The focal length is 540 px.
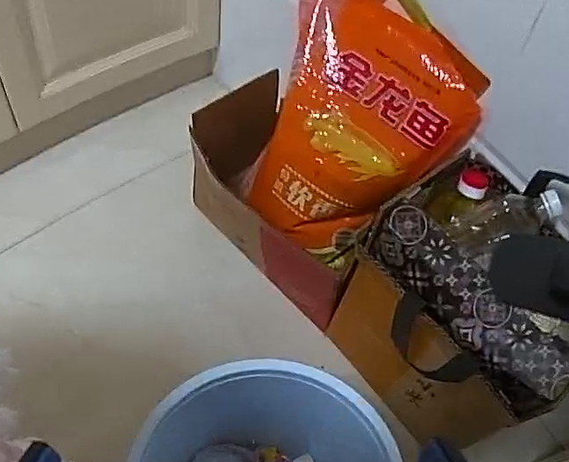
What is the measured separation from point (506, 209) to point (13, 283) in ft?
2.332

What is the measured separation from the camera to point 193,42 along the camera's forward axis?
958 millimetres

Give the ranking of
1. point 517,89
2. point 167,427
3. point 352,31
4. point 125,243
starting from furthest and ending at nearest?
1. point 125,243
2. point 352,31
3. point 517,89
4. point 167,427

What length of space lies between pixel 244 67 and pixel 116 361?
57.5 cm

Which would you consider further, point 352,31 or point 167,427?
point 352,31

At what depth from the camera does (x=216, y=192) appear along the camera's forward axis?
756mm

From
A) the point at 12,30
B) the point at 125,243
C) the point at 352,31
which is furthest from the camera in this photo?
the point at 125,243

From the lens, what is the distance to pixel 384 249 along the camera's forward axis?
570mm

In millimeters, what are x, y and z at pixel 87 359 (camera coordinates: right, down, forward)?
(-283, 182, 725)

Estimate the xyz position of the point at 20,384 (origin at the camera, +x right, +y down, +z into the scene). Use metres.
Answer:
(-0.379, 0.214, 0.688)

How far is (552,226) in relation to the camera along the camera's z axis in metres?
0.562

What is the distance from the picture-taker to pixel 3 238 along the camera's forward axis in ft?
2.672

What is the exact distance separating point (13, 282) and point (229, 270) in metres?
0.346

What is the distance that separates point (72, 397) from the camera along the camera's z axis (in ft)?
2.268

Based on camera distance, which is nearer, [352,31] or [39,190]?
[352,31]

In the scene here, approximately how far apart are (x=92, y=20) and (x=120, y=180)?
28.3cm

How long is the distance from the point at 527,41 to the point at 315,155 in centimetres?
30.1

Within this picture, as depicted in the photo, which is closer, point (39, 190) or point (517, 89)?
point (517, 89)

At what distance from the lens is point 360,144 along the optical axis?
0.662 m

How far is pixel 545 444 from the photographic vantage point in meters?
0.727

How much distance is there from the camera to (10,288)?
768 millimetres

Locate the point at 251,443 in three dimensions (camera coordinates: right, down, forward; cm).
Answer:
(-3.9, 25.9, 62.7)

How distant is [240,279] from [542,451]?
549 mm
